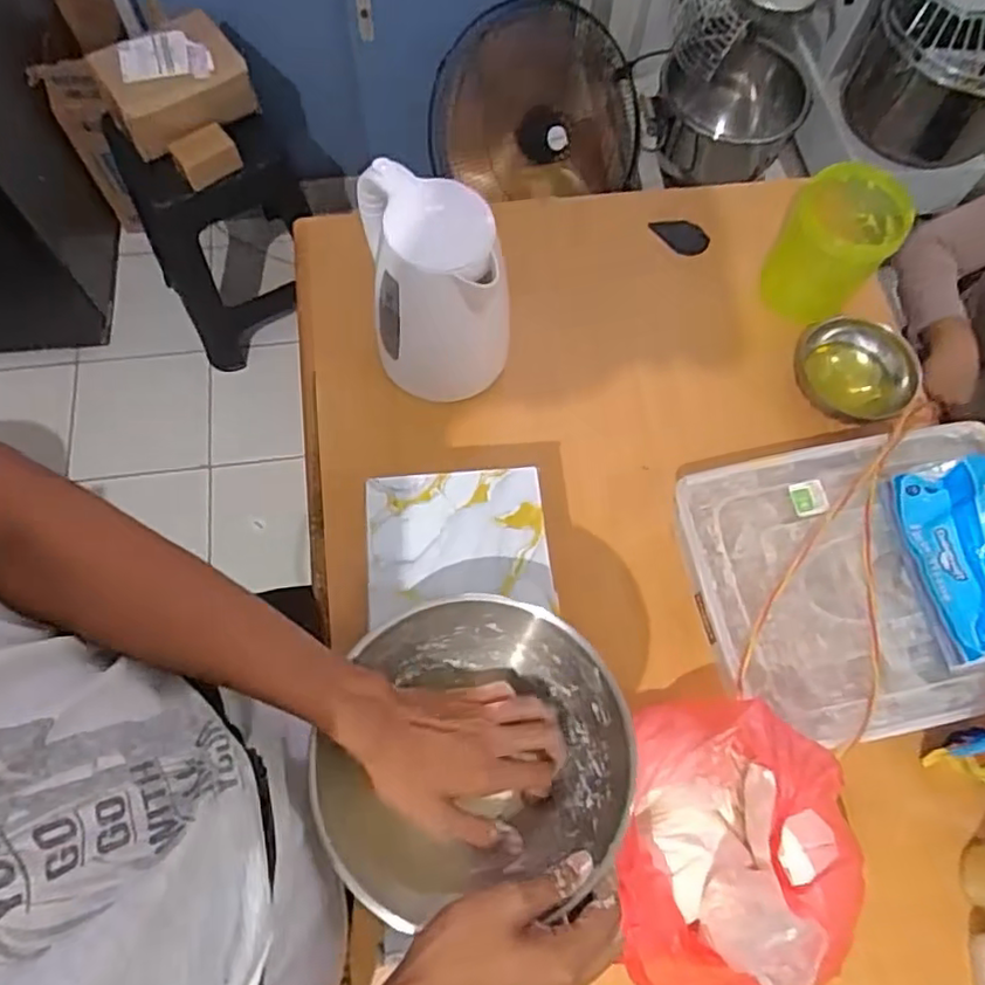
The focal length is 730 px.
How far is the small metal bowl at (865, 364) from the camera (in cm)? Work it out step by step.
Edges: (794, 370), (921, 370)
Physical size ~ 14.5 cm
Apparent size = 921 - 794 = 127 px
Depth = focal length * physical size / apparent size = 730 * 14.5 / 127 = 83.3 cm
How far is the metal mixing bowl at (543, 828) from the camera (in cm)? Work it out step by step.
Edges: (424, 605), (422, 928)
Physical size ~ 23.8 cm
Apparent size = sqrt((424 - 422)**2 + (928 - 605)**2) = 323 px
Depth = focal length * physical size / apparent size = 730 * 23.8 / 323 = 53.8 cm
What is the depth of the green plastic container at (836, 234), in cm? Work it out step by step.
Edges: (891, 174), (766, 306)
Physical size ~ 21.0 cm
Apparent size = sqrt((891 - 766)**2 + (306 - 174)**2) = 182 px
Depth = focal length * physical size / apparent size = 730 * 21.0 / 182 = 84.2 cm
